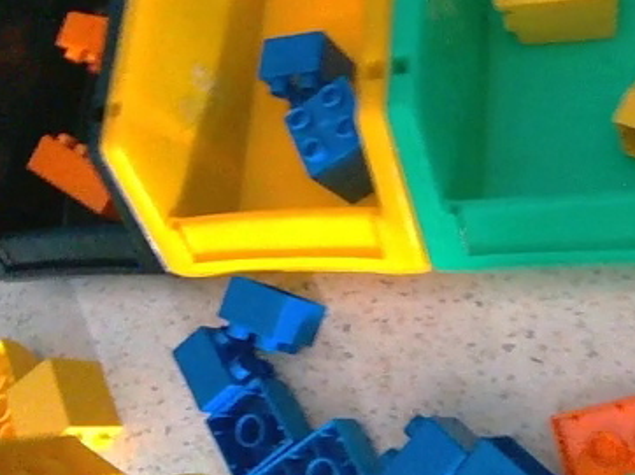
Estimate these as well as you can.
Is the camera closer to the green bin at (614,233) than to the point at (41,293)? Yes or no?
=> Yes.
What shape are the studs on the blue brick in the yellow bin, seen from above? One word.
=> Round
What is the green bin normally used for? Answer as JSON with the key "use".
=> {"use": "holding or sorting small items"}
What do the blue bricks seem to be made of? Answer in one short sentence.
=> They seem to be made of plastic.
